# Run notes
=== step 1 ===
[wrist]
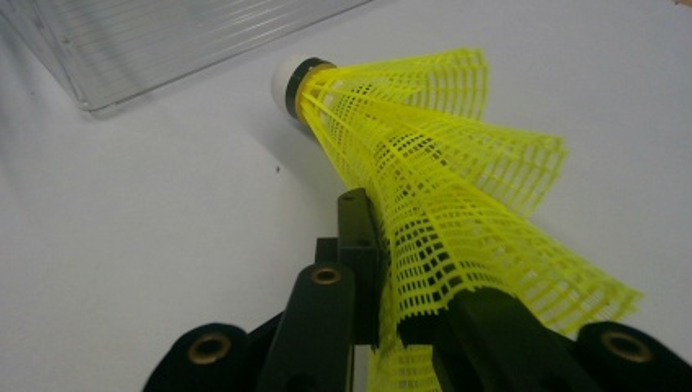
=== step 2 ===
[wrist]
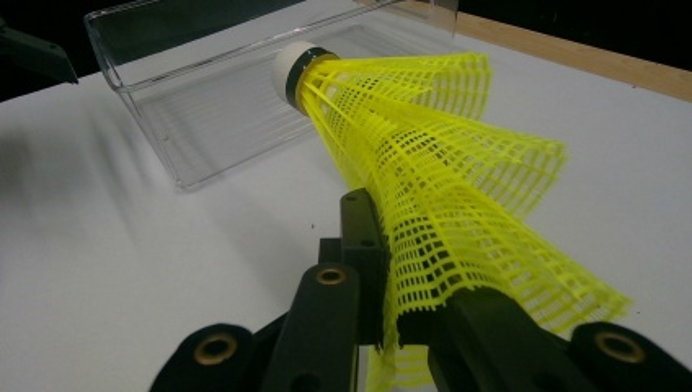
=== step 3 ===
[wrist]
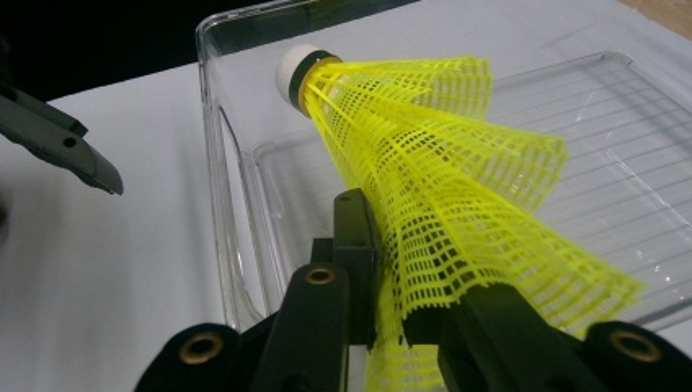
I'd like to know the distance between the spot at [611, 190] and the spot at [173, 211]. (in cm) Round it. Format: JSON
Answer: {"answer_cm": 22}
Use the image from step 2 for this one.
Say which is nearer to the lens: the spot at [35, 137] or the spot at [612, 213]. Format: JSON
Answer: {"answer": "spot at [612, 213]"}
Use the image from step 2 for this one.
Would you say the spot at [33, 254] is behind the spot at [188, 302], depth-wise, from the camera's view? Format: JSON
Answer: {"answer": true}
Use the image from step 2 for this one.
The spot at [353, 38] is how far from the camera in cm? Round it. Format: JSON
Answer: {"answer_cm": 39}
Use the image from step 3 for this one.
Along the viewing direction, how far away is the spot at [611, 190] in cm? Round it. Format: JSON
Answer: {"answer_cm": 18}
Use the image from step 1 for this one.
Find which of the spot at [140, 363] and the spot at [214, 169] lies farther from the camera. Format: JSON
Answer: {"answer": "spot at [214, 169]"}
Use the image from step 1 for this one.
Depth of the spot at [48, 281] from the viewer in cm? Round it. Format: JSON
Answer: {"answer_cm": 12}
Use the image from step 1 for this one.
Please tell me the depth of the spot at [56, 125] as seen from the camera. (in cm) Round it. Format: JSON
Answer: {"answer_cm": 17}
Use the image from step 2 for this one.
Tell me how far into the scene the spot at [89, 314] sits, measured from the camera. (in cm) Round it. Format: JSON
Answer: {"answer_cm": 18}
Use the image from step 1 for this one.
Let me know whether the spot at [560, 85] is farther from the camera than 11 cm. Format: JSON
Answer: {"answer": true}
